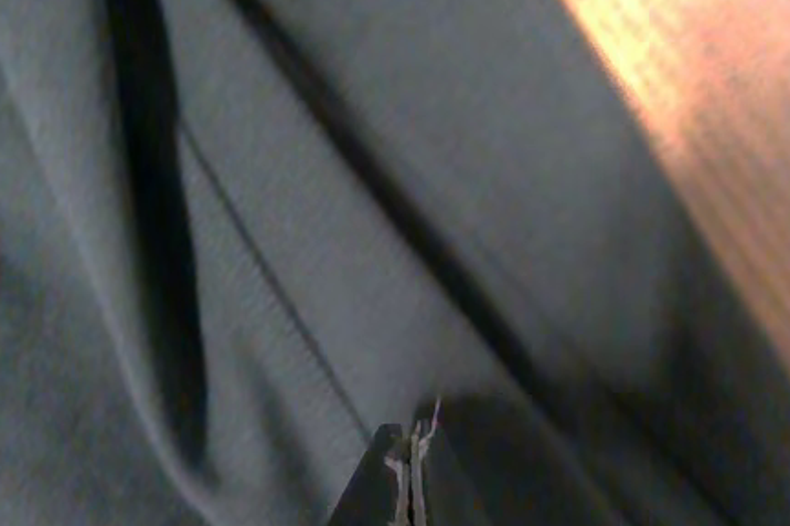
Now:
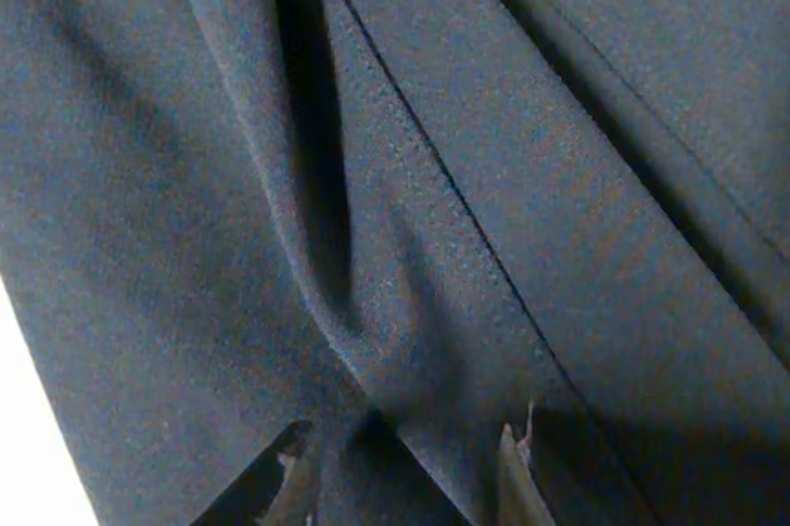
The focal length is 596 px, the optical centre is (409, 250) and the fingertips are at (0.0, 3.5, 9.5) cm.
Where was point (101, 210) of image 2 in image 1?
out of view
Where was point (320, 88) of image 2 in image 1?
[174, 239]
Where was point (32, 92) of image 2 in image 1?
out of view
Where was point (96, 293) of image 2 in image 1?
out of view
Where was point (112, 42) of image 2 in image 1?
out of view
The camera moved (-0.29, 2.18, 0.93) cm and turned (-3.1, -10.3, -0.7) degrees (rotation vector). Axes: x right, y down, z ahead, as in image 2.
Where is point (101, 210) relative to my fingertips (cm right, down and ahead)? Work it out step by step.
Same point in image 1: out of view, so can't triangulate
Depth by eye ≈ 11.1 cm
Right of the camera = (x − centre x) × depth / focal length = (101 − 409) × 11.1 / 596 = -5.7 cm
Down from the camera = (y − centre y) × depth / focal length = (210 − 250) × 11.1 / 596 = -0.7 cm
From the fingertips = (right, down, depth) − fingertips = (-5.7, -0.7, 11.1) − (0.0, 3.5, 9.5) = (-5.7, -4.2, 1.6) cm
If I closed now, would that point be between the fingertips? no
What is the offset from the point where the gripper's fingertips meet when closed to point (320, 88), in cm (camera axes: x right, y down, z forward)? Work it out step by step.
Same point in image 1: (174, 239)
Lens distortion: small
Corrected for the turn = (174, 239) rotated by (3.1, 10.3, 0.7) degrees = (291, 206)
Disparity in y = 206 − 88 = 118 px
Pixels from centre = 206 − 250 = -44 px
Depth = (focal length × move down − pixels from centre × move ahead) / disparity = (596 × 2.18 − (-44) × 0.93) / 118 = (1299.28 − (-40.92)) / 118 = 1340.2 / 118 = 11.4 cm
Right of the camera = (x − centre x) × depth / focal length = (320 − 409) × 11.4 / 596 = -1.7 cm
Down from the camera = (y − centre y) × depth / focal length = (88 − 250) × 11.4 / 596 = -3.1 cm
From the fingertips = (right, down, depth) − fingertips = (-1.7, -3.1, 11.4) − (0.0, 3.5, 9.5) = (-1.7, -6.6, 1.9) cm
If I closed now, would that point be between the fingertips? no
